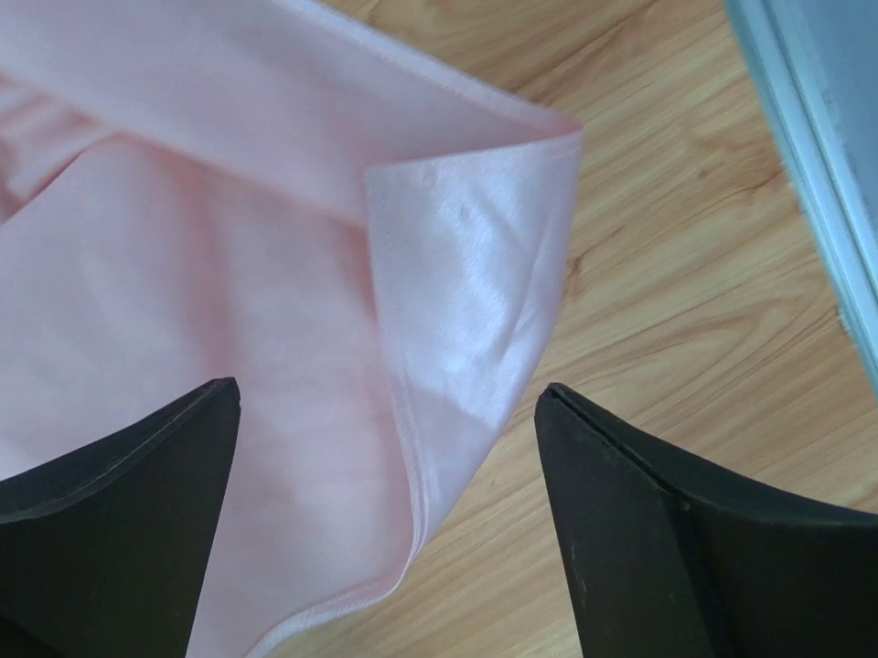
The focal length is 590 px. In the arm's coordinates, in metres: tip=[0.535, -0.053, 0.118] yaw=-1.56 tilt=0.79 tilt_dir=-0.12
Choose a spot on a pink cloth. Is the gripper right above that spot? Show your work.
Pink cloth: at (151, 275)
Spot straight below the gripper: (357, 346)
Error right in the picture ≈ -0.080 m
Error up in the picture ≈ 0.030 m
Picture right, in the arm's axes = (cos(yaw), sin(yaw)) = (cos(-1.56), sin(-1.56)) = (0.011, -1.000)
Picture up, in the arm's axes = (-sin(yaw), cos(yaw)) = (1.000, 0.011)
Move = error right · picture right + error up · picture up = -0.080 · (0.011, -1.000) + 0.030 · (1.000, 0.011) = (0.029, 0.080) m
Goal = tip + move = (0.535, -0.053) + (0.029, 0.080) = (0.564, 0.027) m
Length of the move = √(0.029² + 0.080²) = 0.085 m
Lined up (within 0.02 m)? 0.085 ≥ 0.02, so no
